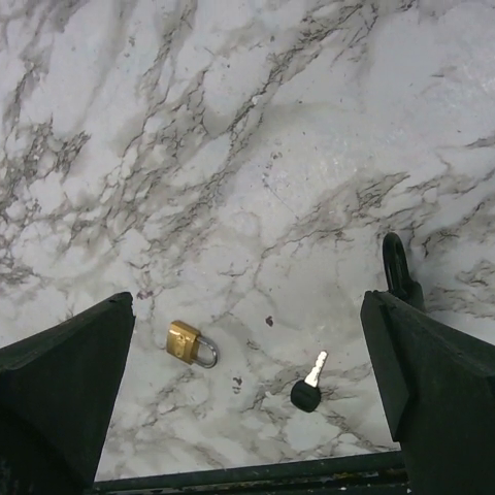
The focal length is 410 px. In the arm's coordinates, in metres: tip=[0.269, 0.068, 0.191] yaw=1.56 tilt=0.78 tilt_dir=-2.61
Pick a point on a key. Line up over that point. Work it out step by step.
Key: at (305, 394)
Spot straight below the gripper: (367, 229)
Gap right in the picture ≈ -0.049 m
Gap up in the picture ≈ -0.153 m
Picture right, in the arm's axes = (cos(yaw), sin(yaw)) = (cos(1.56), sin(1.56)) = (0.011, 1.000)
Picture up, in the arm's axes = (-sin(yaw), cos(yaw)) = (-1.000, 0.011)
Move = gap right × picture right + gap up × picture up = -0.049 × (0.011, 1.000) + (-0.153) × (-1.000, 0.011) = (0.152, -0.051) m
New position = tip + move = (0.269, 0.068) + (0.152, -0.051) = (0.421, 0.017) m
Distance to move = √(0.152² + (-0.051)²) = 0.160 m
Lined up before the move (within 0.02 m)? 0.160 ≥ 0.02, so no
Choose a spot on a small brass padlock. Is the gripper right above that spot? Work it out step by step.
Small brass padlock: at (184, 339)
Spot straight below the gripper: (367, 229)
Gap right in the picture ≈ -0.175 m
Gap up in the picture ≈ -0.120 m
Picture right, in the arm's axes = (cos(yaw), sin(yaw)) = (cos(1.56), sin(1.56)) = (0.011, 1.000)
Picture up, in the arm's axes = (-sin(yaw), cos(yaw)) = (-1.000, 0.011)
Move = gap right × picture right + gap up × picture up = -0.175 × (0.011, 1.000) + (-0.120) × (-1.000, 0.011) = (0.118, -0.176) m
New position = tip + move = (0.269, 0.068) + (0.118, -0.176) = (0.387, -0.108) m
Distance to move = √(0.118² + (-0.176)²) = 0.212 m
Lined up (within 0.02 m)? 0.212 ≥ 0.02, so no
